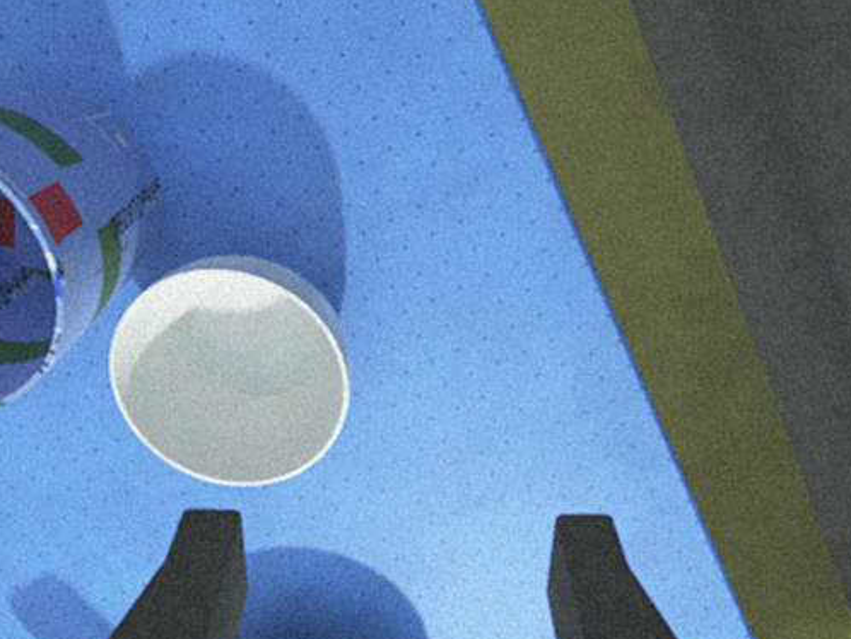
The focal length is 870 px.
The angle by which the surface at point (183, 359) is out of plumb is 38°.
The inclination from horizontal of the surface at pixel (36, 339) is 87°.
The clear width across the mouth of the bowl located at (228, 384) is 4in.
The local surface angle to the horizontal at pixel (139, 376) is 80°.
